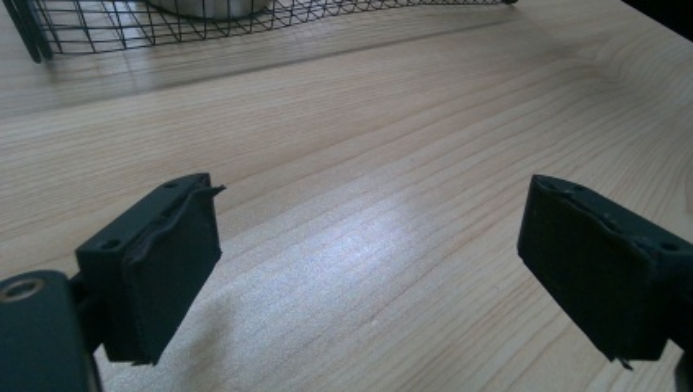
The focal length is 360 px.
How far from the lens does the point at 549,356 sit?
0.13 m

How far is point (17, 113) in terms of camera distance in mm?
146

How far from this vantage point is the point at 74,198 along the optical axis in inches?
5.15

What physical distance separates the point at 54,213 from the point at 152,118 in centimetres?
5.6

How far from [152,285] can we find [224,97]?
5.11 inches

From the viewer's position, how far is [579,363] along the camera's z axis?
13.6cm

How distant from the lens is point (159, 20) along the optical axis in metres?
0.20

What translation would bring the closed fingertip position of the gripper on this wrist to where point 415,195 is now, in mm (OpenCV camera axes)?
(23, -3, 56)

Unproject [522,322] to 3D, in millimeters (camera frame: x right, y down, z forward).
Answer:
(70, 50, 141)

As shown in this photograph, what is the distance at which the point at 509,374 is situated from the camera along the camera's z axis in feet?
0.42

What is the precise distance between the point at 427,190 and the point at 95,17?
0.20 meters

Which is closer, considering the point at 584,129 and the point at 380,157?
the point at 380,157

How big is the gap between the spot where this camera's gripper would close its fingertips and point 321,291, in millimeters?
43

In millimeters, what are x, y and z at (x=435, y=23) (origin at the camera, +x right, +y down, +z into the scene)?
(69, -135, 275)

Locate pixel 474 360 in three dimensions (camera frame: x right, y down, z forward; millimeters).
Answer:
(46, 59, 128)

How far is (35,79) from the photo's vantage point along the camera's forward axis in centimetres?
15.9

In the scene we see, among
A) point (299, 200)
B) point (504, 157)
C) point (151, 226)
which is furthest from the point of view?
point (504, 157)

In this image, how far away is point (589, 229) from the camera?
2.92 inches

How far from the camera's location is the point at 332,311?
127 mm

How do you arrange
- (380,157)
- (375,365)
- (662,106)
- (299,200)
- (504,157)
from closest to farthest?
(375,365) < (299,200) < (380,157) < (504,157) < (662,106)

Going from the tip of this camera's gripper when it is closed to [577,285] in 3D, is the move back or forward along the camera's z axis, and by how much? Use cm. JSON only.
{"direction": "back", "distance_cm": 3.3}

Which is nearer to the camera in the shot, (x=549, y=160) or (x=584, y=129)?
(x=549, y=160)

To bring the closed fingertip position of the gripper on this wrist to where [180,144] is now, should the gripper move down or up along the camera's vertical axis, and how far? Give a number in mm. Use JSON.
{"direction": "up", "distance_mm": 25}

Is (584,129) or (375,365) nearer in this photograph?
(375,365)

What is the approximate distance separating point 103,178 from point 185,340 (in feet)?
0.24

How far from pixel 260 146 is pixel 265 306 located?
0.07m

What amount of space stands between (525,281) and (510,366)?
0.126 ft
